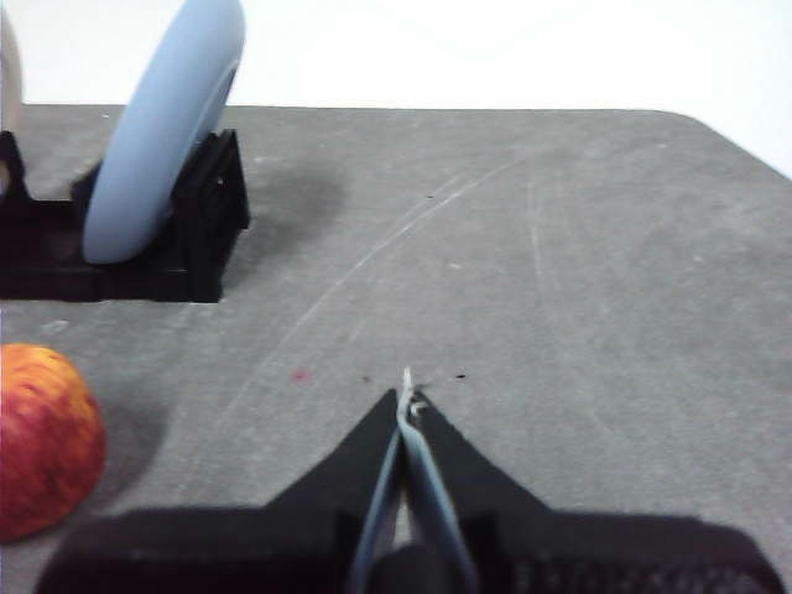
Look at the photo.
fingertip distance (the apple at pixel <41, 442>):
16 centimetres
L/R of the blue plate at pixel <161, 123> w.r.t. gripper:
Left
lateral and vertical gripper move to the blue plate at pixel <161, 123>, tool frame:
Left 12 centimetres; up 5 centimetres
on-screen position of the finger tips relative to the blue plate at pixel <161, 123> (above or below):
Below
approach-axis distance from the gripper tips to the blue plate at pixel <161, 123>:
18 centimetres
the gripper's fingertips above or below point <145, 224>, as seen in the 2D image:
Below
